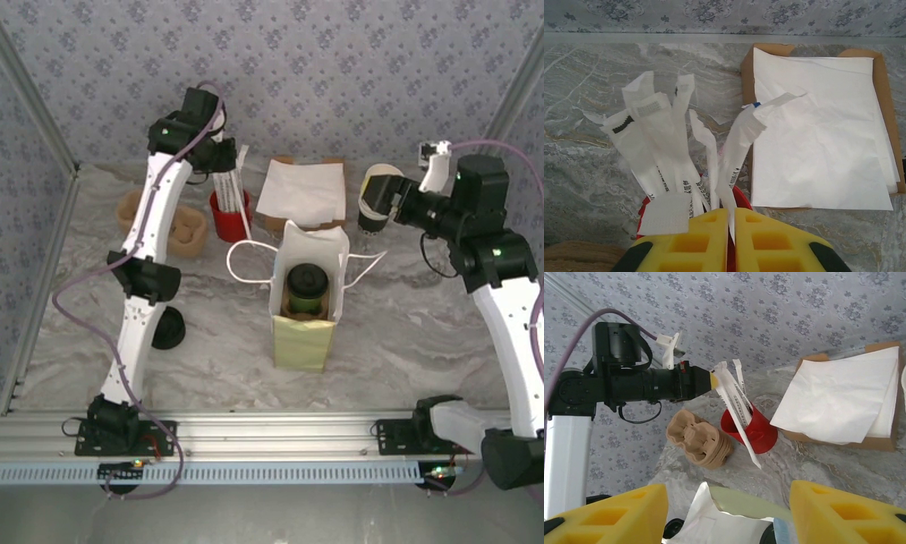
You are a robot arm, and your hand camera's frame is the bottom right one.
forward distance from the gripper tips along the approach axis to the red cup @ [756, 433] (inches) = 14
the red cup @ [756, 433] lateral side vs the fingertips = right
